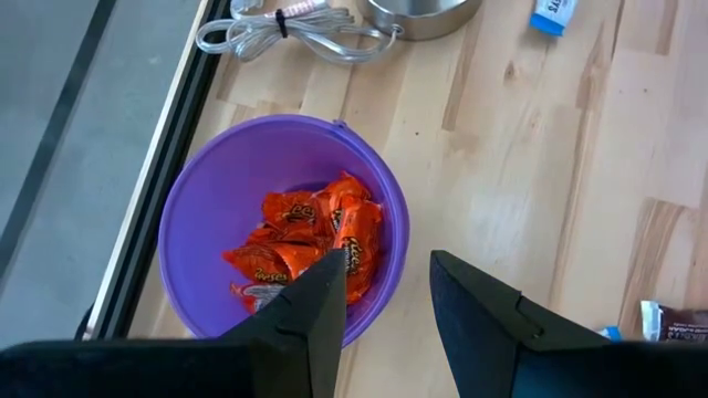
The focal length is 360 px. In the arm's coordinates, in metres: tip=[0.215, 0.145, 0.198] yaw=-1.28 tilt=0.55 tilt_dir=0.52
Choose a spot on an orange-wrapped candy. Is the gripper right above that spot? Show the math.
Orange-wrapped candy: at (357, 236)
Spot straight below the gripper: (399, 266)
Offset right in the picture ~ -0.029 m
Offset up in the picture ~ 0.021 m
Picture right, in the arm's axes = (cos(yaw), sin(yaw)) = (cos(-1.28), sin(-1.28)) = (0.287, -0.958)
Picture up, in the arm's axes = (-sin(yaw), cos(yaw)) = (0.958, 0.287)
Move = offset right * picture right + offset up * picture up = -0.029 * (0.287, -0.958) + 0.021 * (0.958, 0.287) = (0.012, 0.034) m
Goal = tip + move = (0.215, 0.145) + (0.012, 0.034) = (0.227, 0.179) m
Length of the move = sqrt(0.012**2 + 0.034**2) = 0.036 m
Lined up (within 0.02 m)? 0.036 >= 0.02, so no
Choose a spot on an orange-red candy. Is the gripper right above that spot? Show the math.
Orange-red candy: at (254, 259)
Spot straight below the gripper: (399, 266)
Offset right in the picture ~ -0.110 m
Offset up in the picture ~ 0.007 m
Picture right, in the arm's axes = (cos(yaw), sin(yaw)) = (cos(-1.28), sin(-1.28)) = (0.287, -0.958)
Picture up, in the arm's axes = (-sin(yaw), cos(yaw)) = (0.958, 0.287)
Move = offset right * picture right + offset up * picture up = -0.110 * (0.287, -0.958) + 0.007 * (0.958, 0.287) = (-0.025, 0.107) m
Goal = tip + move = (0.215, 0.145) + (-0.025, 0.107) = (0.190, 0.252) m
Length of the move = sqrt((-0.025)**2 + 0.107**2) = 0.110 m
Lined up (within 0.02 m)? 0.110 >= 0.02, so no
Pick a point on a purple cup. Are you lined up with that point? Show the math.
Purple cup: at (283, 153)
Spot straight below the gripper: (399, 266)
Offset right in the picture ~ -0.082 m
Offset up in the picture ~ 0.081 m
Picture right, in the arm's axes = (cos(yaw), sin(yaw)) = (cos(-1.28), sin(-1.28)) = (0.287, -0.958)
Picture up, in the arm's axes = (-sin(yaw), cos(yaw)) = (0.958, 0.287)
Move = offset right * picture right + offset up * picture up = -0.082 * (0.287, -0.958) + 0.081 * (0.958, 0.287) = (0.054, 0.102) m
Goal = tip + move = (0.215, 0.145) + (0.054, 0.102) = (0.269, 0.247) m
Length of the move = sqrt(0.054**2 + 0.102**2) = 0.115 m
Lined up (within 0.02 m)? 0.115 >= 0.02, so no
